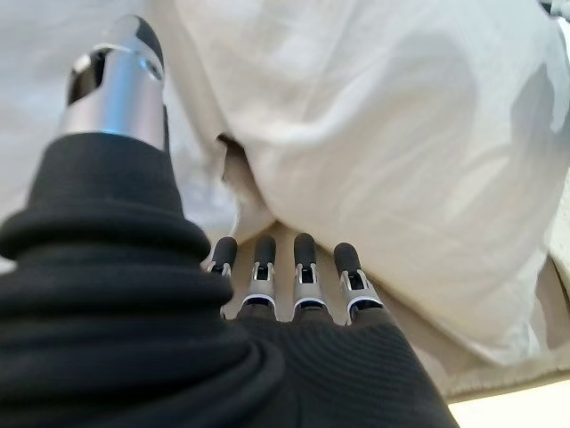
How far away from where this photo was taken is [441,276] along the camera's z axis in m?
0.195

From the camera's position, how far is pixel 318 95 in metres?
0.165

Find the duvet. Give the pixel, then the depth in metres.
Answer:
(401,135), 0.169 metres

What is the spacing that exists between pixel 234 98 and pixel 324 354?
0.517 feet

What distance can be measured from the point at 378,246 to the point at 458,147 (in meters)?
0.082

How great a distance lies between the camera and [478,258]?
0.615 ft

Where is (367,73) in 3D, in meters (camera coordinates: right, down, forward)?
(0.063, -0.086, 0.159)

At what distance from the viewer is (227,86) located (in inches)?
6.73

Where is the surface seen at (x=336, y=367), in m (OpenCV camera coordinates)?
(0.017, 0.035, 0.062)

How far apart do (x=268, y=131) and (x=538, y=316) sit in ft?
0.959

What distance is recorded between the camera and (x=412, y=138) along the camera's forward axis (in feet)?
0.558

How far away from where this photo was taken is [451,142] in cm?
17.1

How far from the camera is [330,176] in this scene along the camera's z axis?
0.178 m

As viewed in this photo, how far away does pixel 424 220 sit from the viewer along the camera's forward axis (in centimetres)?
18.4
